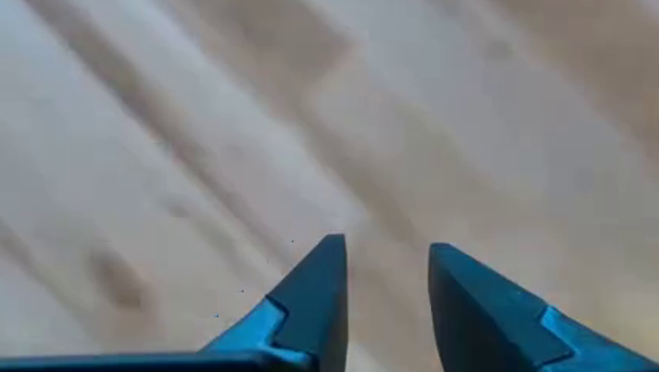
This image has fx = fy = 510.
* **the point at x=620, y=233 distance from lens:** 0.18 m.
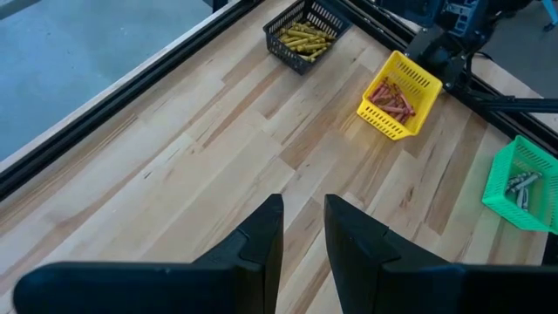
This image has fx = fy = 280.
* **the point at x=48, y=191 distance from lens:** 0.38 m.
